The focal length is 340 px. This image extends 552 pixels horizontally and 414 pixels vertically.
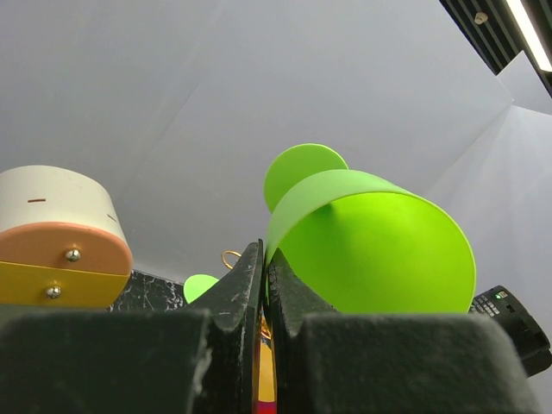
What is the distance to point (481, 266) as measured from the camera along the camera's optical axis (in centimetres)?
84.5

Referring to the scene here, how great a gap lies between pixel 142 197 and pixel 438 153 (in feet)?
2.810

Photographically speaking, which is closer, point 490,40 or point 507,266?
point 507,266

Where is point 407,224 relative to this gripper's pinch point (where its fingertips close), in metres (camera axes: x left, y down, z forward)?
(-0.067, -0.012, 0.010)

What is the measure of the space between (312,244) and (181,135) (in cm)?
65.7

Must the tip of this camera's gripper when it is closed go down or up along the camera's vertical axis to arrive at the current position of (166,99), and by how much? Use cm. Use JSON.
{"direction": "up", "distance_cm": 25.5}

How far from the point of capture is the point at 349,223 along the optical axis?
19.0 cm

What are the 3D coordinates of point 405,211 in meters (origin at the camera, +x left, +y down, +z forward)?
(-0.064, 0.001, 0.158)

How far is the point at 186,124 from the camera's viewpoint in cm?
76.6

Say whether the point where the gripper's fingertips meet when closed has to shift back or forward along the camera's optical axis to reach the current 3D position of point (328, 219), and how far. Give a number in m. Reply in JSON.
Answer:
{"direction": "forward", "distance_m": 0.046}

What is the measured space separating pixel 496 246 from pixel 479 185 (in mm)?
191

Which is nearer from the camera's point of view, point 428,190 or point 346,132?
point 346,132

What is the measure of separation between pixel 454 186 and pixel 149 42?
2.961ft

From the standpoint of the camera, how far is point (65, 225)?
47.7cm

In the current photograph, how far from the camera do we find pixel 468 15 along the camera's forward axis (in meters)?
2.833

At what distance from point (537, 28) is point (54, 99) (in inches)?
129.10

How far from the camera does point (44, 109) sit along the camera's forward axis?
2.151 ft

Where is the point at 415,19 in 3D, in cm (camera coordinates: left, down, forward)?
(-34.3, -44.8, 78.8)

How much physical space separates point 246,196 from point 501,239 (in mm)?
656

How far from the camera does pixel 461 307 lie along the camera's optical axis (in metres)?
0.135

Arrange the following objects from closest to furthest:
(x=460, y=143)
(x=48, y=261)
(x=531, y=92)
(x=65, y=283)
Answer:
1. (x=48, y=261)
2. (x=65, y=283)
3. (x=460, y=143)
4. (x=531, y=92)

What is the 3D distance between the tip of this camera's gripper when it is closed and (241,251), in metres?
0.868

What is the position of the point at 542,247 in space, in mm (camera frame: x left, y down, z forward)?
(-617, 87, 753)

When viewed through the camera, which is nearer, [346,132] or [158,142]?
[158,142]

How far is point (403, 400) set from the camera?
29 mm

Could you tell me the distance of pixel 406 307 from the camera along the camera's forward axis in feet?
0.500

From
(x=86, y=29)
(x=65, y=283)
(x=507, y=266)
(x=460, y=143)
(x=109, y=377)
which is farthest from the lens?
(x=460, y=143)
